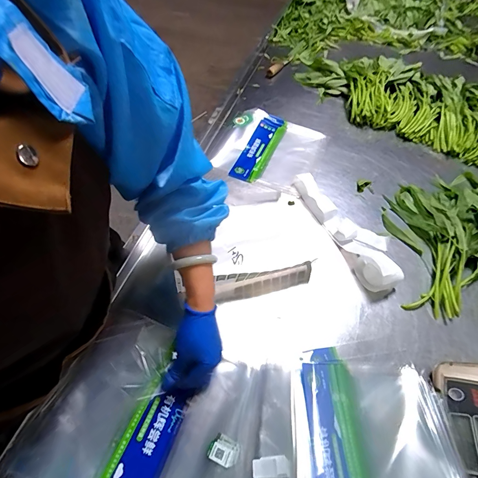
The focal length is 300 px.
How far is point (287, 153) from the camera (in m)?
0.827
